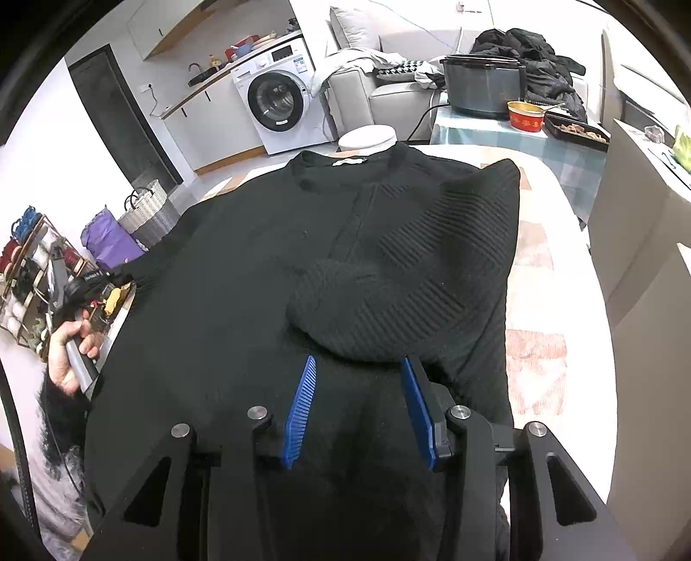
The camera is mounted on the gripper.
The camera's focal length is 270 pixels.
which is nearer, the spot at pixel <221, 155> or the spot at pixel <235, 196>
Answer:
spot at pixel <235, 196>
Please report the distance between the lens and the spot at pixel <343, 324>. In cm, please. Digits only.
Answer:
22.4
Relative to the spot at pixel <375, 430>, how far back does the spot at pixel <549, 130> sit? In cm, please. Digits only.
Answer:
40.2
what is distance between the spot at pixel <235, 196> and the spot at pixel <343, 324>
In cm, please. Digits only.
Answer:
38.3
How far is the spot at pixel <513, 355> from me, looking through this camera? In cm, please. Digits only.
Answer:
18.8
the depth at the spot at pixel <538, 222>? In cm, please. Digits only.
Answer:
26.1
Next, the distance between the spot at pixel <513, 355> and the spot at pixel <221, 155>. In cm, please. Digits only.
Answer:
314.0
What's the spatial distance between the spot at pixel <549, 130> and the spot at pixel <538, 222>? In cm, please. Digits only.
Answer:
69.4
